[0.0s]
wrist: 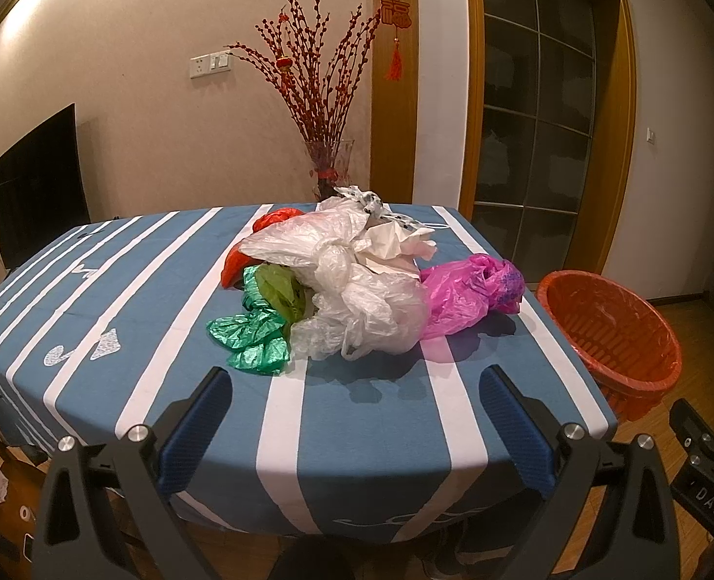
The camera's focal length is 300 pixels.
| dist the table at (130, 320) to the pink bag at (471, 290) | 0.395 m |
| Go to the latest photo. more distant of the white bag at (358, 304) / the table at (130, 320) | The table |
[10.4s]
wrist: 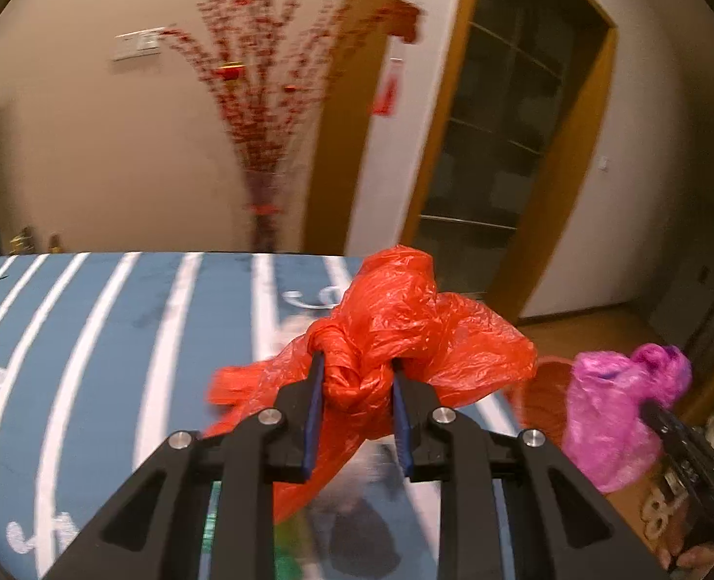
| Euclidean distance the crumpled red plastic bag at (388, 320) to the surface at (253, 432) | 0.067 m |
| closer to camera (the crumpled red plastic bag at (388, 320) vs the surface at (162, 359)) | The crumpled red plastic bag at (388, 320) |
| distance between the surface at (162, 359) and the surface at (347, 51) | 0.882 m |
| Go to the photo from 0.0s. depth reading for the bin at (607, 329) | 0.425 m |
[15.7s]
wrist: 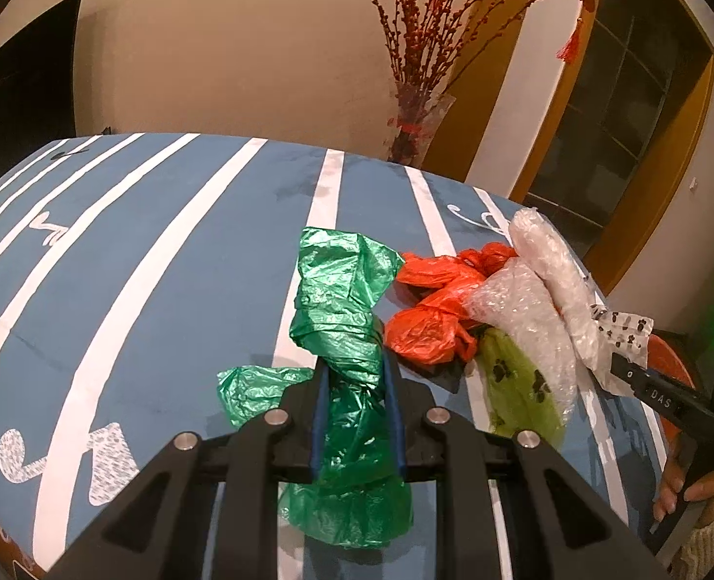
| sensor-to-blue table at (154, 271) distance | 0.202 m |
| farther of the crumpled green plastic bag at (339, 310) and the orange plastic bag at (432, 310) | The orange plastic bag |
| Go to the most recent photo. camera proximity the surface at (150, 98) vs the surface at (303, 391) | The surface at (303, 391) |
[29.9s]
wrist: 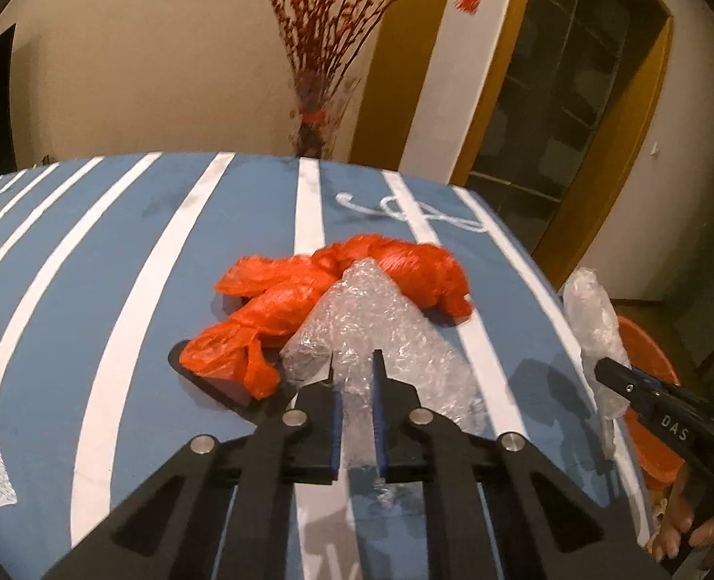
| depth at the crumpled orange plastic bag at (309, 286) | 0.189 m |
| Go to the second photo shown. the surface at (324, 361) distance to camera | 0.108 m |
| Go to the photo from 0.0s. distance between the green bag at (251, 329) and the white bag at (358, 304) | 0.112 m |
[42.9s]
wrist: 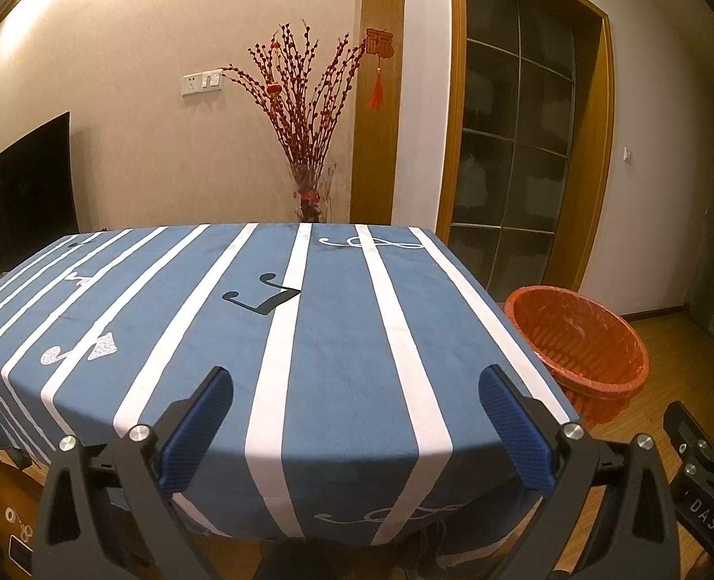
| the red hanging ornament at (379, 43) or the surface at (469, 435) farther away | The red hanging ornament at (379, 43) |
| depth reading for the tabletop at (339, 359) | 0.298 m |
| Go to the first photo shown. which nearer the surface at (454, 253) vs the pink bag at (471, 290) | The pink bag at (471, 290) |
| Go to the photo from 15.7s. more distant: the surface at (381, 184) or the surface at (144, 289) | The surface at (381, 184) |
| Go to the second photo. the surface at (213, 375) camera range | 0.309 m |
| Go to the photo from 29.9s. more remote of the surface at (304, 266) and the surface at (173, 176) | The surface at (173, 176) |
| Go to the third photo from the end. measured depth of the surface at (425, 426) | 0.073 m |
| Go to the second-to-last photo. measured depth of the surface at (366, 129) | 0.807 m |
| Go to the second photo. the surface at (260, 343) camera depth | 0.366 m |
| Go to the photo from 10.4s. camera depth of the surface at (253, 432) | 0.067 m |
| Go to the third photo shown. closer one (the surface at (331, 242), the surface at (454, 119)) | The surface at (331, 242) |
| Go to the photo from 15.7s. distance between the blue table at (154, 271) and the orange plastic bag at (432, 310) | 0.220 m |
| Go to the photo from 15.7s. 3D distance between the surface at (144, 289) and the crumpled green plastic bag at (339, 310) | 0.172 m |
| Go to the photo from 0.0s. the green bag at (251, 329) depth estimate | 0.269 m |
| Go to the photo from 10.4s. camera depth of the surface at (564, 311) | 2.009 m |
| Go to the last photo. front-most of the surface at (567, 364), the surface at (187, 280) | The surface at (187, 280) |
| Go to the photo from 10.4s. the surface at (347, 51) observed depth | 0.665 m |
